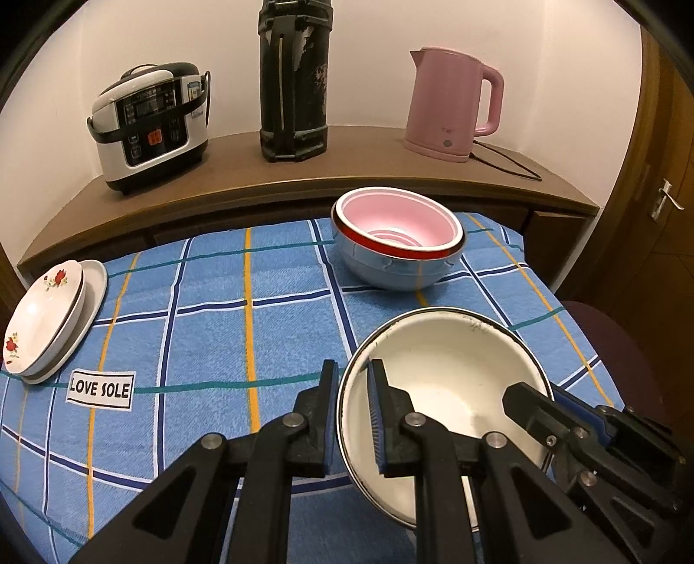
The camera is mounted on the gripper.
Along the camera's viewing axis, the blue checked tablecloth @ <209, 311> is 8.6 inches out.
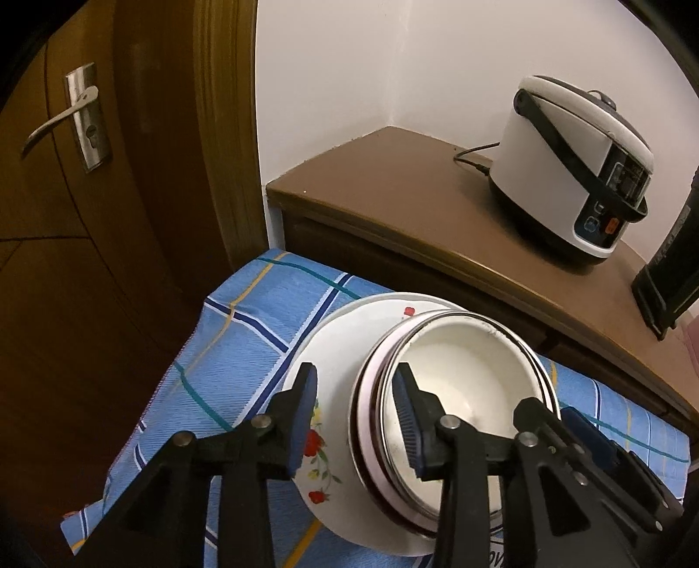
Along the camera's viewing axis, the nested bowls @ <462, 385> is 6.1 inches out.
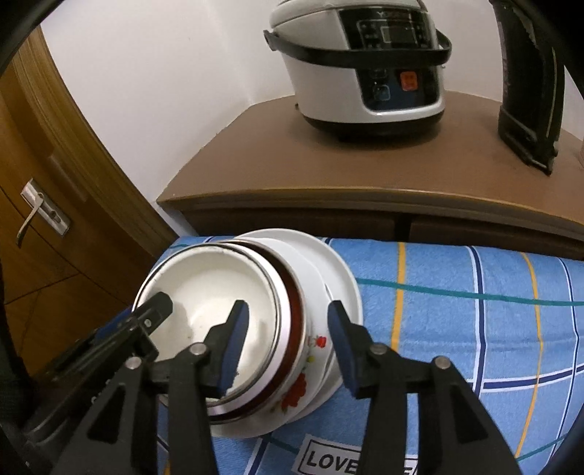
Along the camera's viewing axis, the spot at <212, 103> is 16.1 inches out.
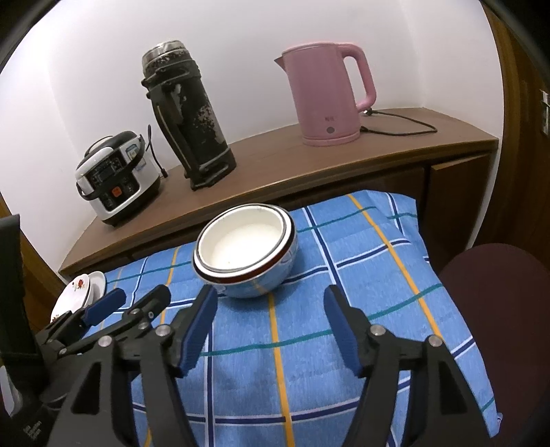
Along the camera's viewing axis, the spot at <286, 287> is 9.6 inches out.
